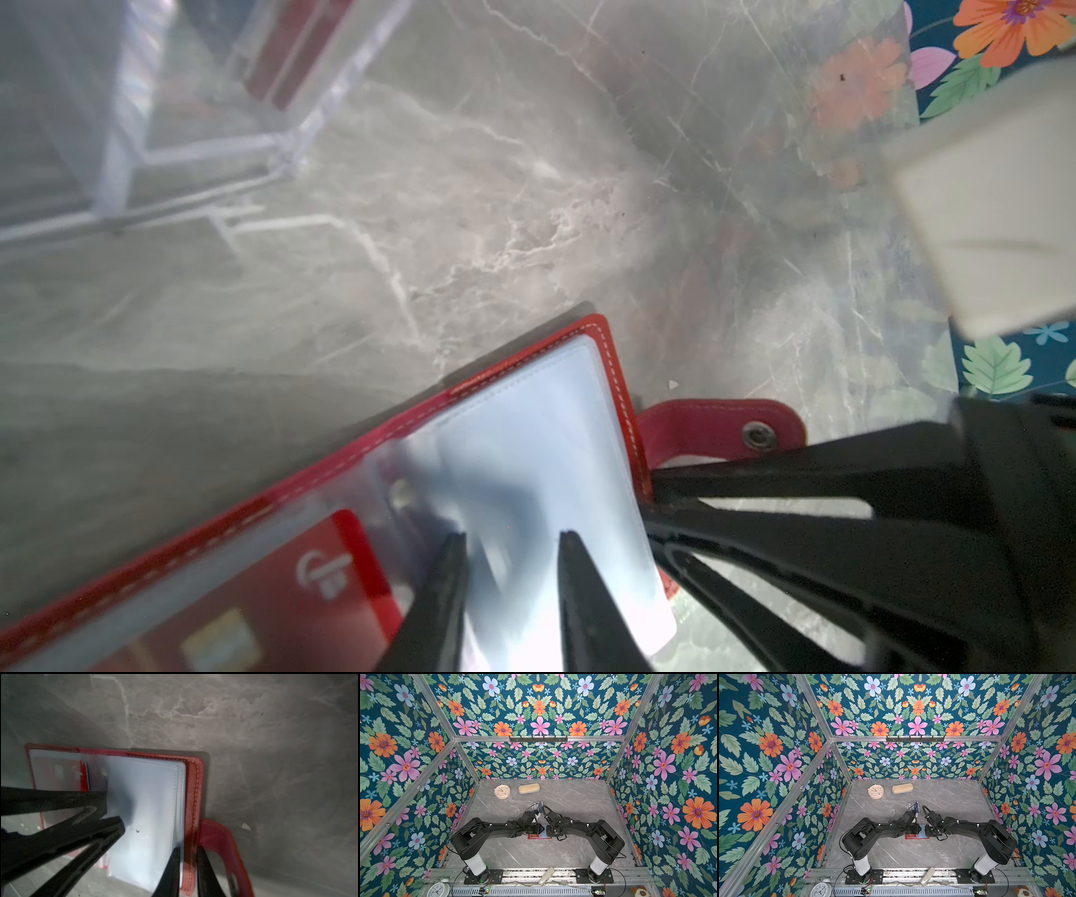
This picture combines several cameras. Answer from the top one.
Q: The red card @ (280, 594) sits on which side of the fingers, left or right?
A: left
